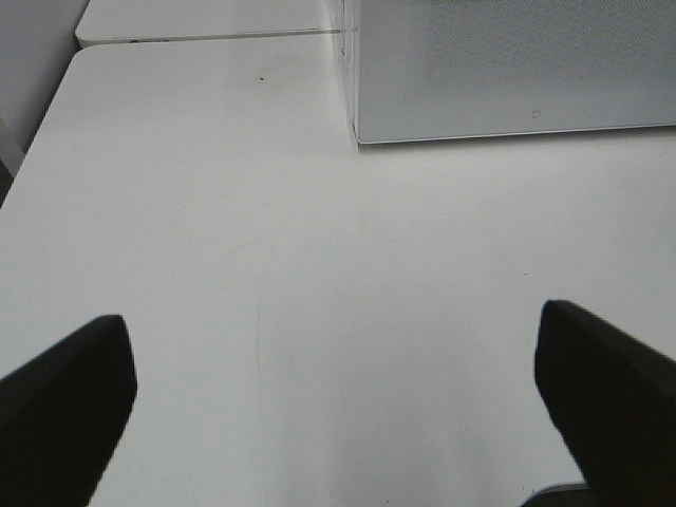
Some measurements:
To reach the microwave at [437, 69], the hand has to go right.
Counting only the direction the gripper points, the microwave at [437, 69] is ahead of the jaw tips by 398 mm.
